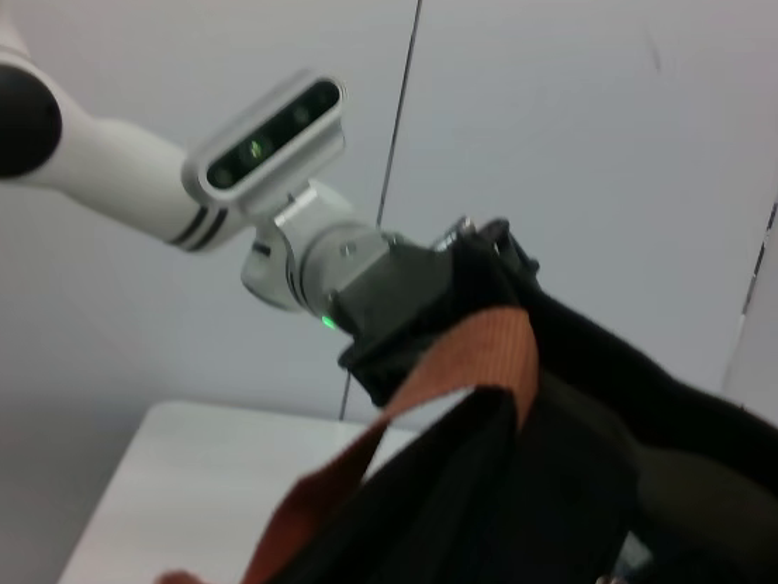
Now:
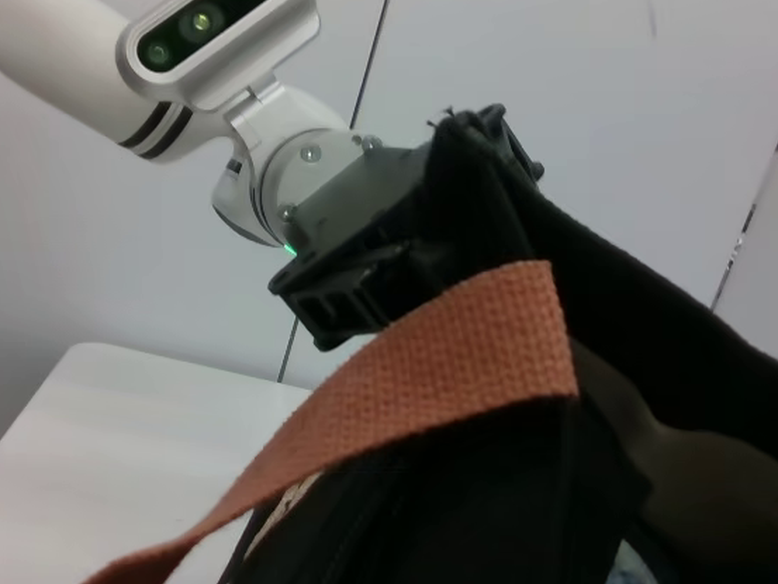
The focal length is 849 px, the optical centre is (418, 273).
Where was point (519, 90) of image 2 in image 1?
[538, 126]
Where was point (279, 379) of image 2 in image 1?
[342, 416]
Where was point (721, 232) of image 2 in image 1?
[746, 236]
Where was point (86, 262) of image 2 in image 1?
[158, 327]
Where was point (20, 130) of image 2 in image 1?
[88, 215]
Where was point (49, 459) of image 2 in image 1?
[147, 513]
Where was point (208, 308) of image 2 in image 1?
[271, 358]
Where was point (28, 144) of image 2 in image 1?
[97, 227]
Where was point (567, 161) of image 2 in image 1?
[590, 186]
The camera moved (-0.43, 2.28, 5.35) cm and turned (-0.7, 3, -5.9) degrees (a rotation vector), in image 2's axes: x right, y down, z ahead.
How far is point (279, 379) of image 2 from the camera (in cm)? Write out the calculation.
In image 1: (342, 416)
Lens distortion: small
Corrected for the turn = (342, 416) rotated by (0.7, -3, 5.9) degrees = (283, 395)
Disparity in y = 395 − 379 = 16 px
Pixels from centre = 395 − 273 = 122 px
Depth = (focal length × move down − pixels from centre × move ahead) / disparity = (849 × 2.28 − 122 × 5.35) / 16 = (1935.72 − 652.7) / 16 = 1283.02 / 16 = 80.2 cm
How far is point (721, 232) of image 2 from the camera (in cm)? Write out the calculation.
In image 1: (746, 236)
Lens distortion: small
Corrected for the turn = (746, 236) rotated by (0.7, -3, 5.9) degrees = (699, 257)
Disparity in y = 257 − 232 = 25 px
Pixels from centre = 257 − 273 = -16 px
Depth = (focal length × move down − pixels from centre × move ahead) / disparity = (849 × 2.28 − (-16) × 5.35) / 25 = (1935.72 − (-85.6)) / 25 = 2021.32 / 25 = 80.9 cm
